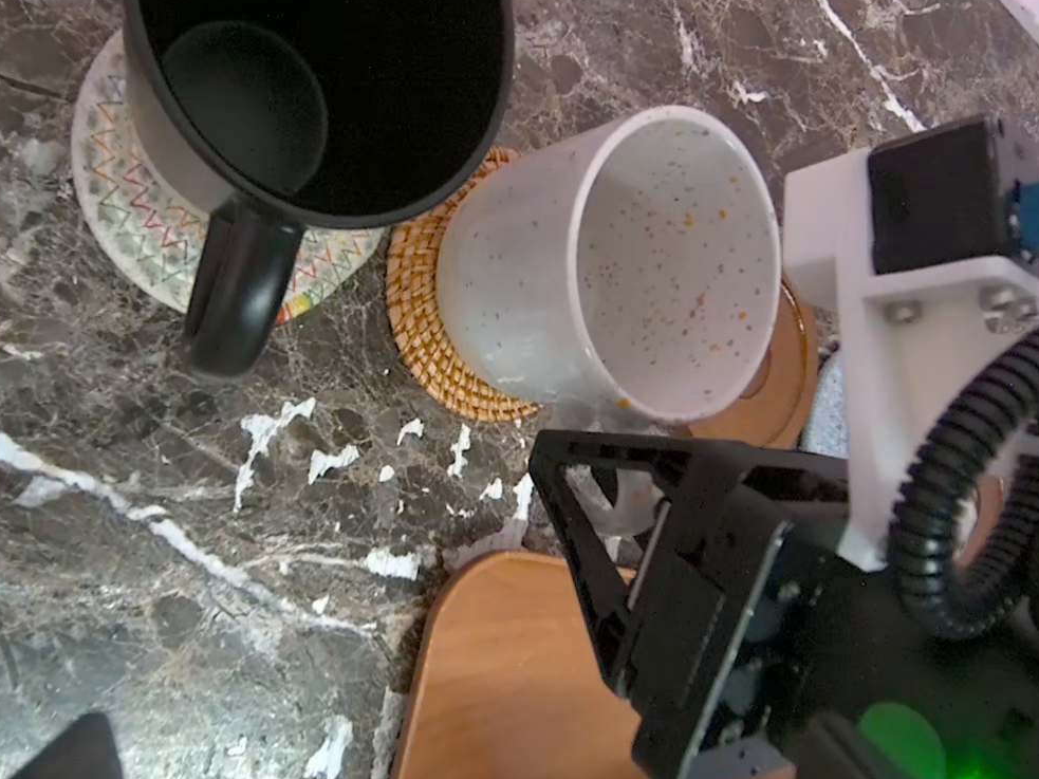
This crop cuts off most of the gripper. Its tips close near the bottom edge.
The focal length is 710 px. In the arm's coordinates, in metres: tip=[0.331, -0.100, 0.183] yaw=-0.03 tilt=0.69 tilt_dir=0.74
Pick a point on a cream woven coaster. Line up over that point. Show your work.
Cream woven coaster: pixel (112, 177)
Spot straight below the gripper: (198, 504)
Error right in the image ≈ -0.026 m
Error up in the image ≈ 0.100 m
Image right, in the arm's axes = (cos(yaw), sin(yaw)) = (cos(-0.03), sin(-0.03)) = (1.000, -0.030)
Image up, in the arm's axes = (-sin(yaw), cos(yaw)) = (0.030, 1.000)
Move = error right × image right + error up × image up = -0.026 × (1.000, -0.030) + 0.100 × (0.030, 1.000) = (-0.023, 0.101) m
Goal = tip + move = (0.331, -0.100) + (-0.023, 0.101) = (0.308, 0.001) m
Distance to move = √((-0.023)² + 0.101²) = 0.104 m
Lined up already (within 0.02 m)? 0.104 ≥ 0.02, so no
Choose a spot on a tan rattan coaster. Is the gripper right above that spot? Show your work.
Tan rattan coaster: pixel (429, 330)
Spot straight below the gripper: (198, 504)
Error right in the image ≈ 0.085 m
Error up in the image ≈ 0.056 m
Image right, in the arm's axes = (cos(yaw), sin(yaw)) = (cos(-0.03), sin(-0.03)) = (1.000, -0.030)
Image up, in the arm's axes = (-sin(yaw), cos(yaw)) = (0.030, 1.000)
Move = error right × image right + error up × image up = 0.085 × (1.000, -0.030) + 0.056 × (0.030, 1.000) = (0.087, 0.053) m
Goal = tip + move = (0.331, -0.100) + (0.087, 0.053) = (0.418, -0.047) m
Distance to move = √(0.087² + 0.053²) = 0.102 m
Lined up (within 0.02 m)? 0.102 ≥ 0.02, so no
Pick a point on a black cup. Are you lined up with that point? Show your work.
Black cup: pixel (321, 2)
Spot straight below the gripper: (198, 504)
Error right in the image ≈ 0.028 m
Error up in the image ≈ 0.148 m
Image right, in the arm's axes = (cos(yaw), sin(yaw)) = (cos(-0.03), sin(-0.03)) = (1.000, -0.030)
Image up, in the arm's axes = (-sin(yaw), cos(yaw)) = (0.030, 1.000)
Move = error right × image right + error up × image up = 0.028 × (1.000, -0.030) + 0.148 × (0.030, 1.000) = (0.032, 0.147) m
Goal = tip + move = (0.331, -0.100) + (0.032, 0.147) = (0.363, 0.047) m
Distance to move = √(0.032² + 0.147²) = 0.150 m
Lined up (within 0.02 m)? 0.150 ≥ 0.02, so no
